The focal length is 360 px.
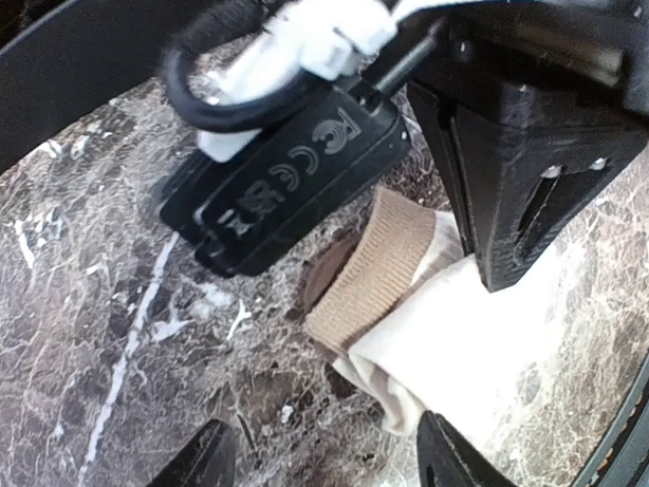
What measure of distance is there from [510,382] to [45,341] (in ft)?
0.778

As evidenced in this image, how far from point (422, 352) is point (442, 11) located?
10.4 centimetres

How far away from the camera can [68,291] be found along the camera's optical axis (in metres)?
0.162

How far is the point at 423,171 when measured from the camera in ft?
0.537

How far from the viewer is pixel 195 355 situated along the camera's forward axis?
0.493ft

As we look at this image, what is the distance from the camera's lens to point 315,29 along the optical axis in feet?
0.144

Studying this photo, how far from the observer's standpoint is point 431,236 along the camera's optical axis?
13.9cm

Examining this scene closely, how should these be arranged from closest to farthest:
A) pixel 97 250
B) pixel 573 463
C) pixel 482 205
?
pixel 482 205 → pixel 573 463 → pixel 97 250

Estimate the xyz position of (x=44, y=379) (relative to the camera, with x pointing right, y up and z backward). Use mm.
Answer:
(-155, -76, -150)

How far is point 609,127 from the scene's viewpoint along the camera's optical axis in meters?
0.066

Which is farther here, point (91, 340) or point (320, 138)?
point (91, 340)

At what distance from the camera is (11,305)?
6.38 inches

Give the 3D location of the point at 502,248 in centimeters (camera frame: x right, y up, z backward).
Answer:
(5.5, -0.2, -10.3)

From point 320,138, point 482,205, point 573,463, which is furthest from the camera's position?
point 573,463

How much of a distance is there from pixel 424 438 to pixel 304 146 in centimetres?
7.8

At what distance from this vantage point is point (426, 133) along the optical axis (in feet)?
0.334

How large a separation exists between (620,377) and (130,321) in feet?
0.807

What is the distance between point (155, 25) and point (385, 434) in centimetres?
23.0

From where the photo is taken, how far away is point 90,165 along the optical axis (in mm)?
179

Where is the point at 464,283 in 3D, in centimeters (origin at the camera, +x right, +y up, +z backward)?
(5.1, -1.5, -12.6)

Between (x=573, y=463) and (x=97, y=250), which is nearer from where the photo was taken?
(x=573, y=463)

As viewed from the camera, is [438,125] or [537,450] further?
[537,450]

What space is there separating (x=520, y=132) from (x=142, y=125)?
192mm
